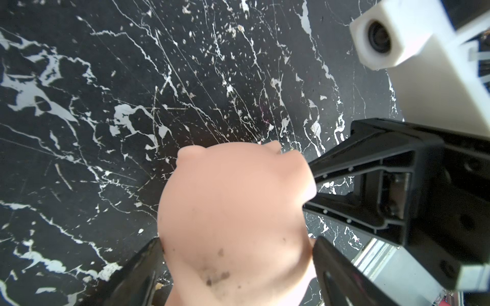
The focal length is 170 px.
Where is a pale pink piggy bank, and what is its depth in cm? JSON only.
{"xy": [233, 206], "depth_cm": 8.4}
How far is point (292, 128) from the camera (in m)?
0.193
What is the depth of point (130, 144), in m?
0.134
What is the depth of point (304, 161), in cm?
9.7
